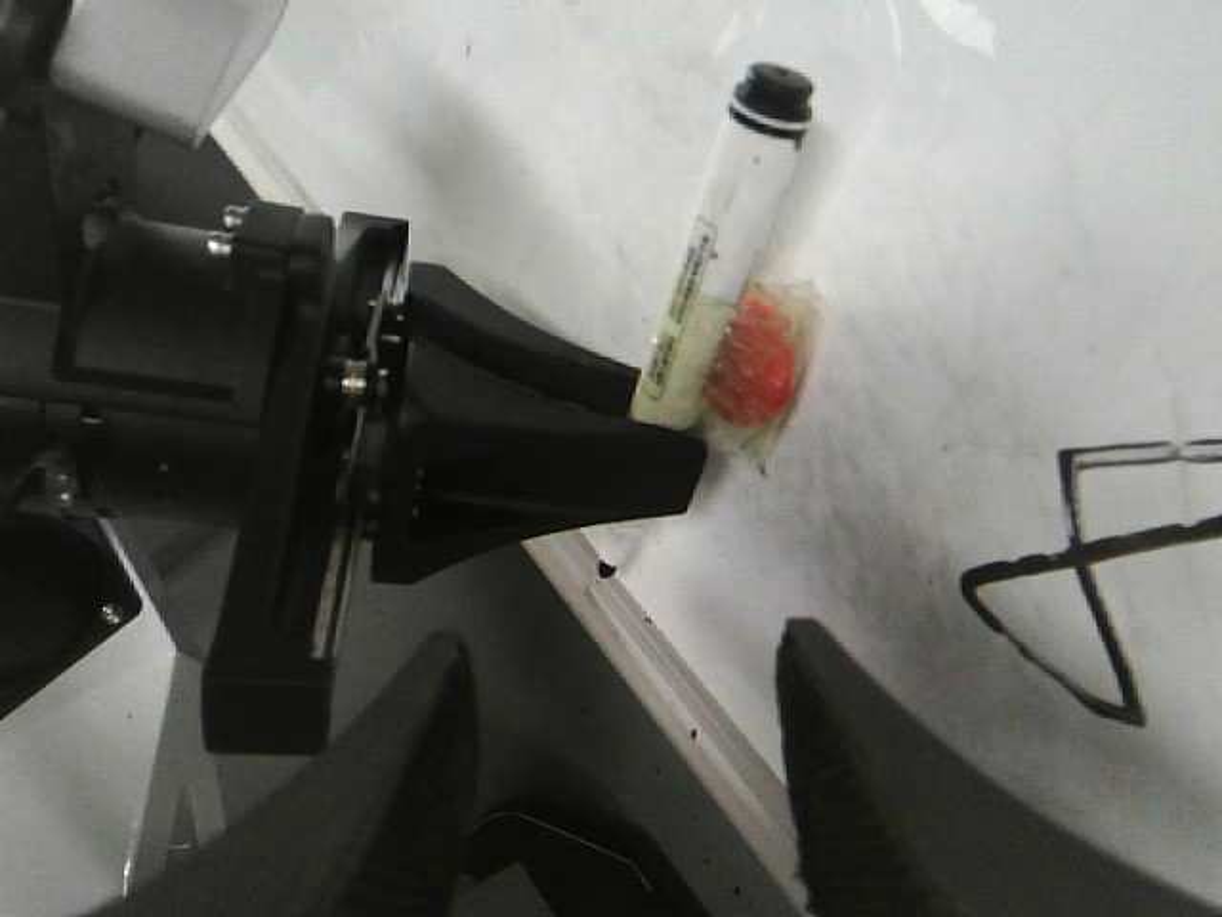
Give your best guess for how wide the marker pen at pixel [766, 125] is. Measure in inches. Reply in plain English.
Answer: Approximately 0.6 inches.
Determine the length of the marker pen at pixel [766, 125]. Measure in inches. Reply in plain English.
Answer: I'd say 3.1 inches.
